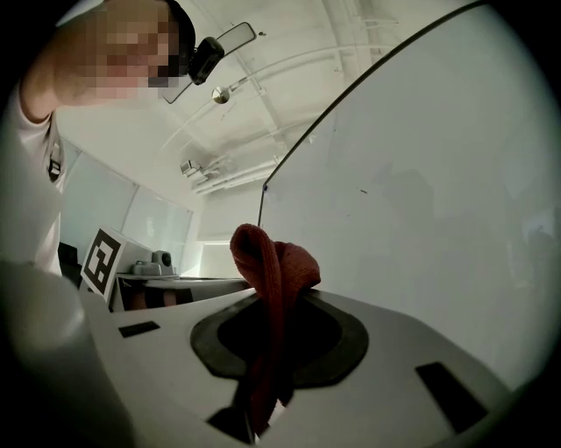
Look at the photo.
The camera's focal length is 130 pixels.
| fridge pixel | can't see any fridge |
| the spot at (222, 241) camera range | 235 centimetres |
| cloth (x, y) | (266, 262) |
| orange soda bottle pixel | no orange soda bottle visible |
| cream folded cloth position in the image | not in view |
